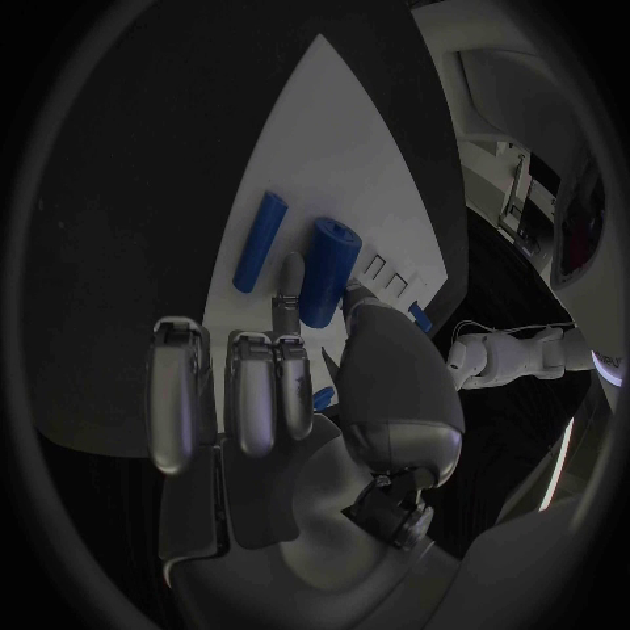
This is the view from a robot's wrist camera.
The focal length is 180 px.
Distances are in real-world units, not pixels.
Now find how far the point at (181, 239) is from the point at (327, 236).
8.7 cm
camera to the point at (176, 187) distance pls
6.8 cm
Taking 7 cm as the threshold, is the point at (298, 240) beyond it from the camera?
yes
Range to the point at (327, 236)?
9.9 cm
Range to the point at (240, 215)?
9.0 cm
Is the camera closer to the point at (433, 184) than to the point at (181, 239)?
no
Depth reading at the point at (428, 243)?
19.8 cm
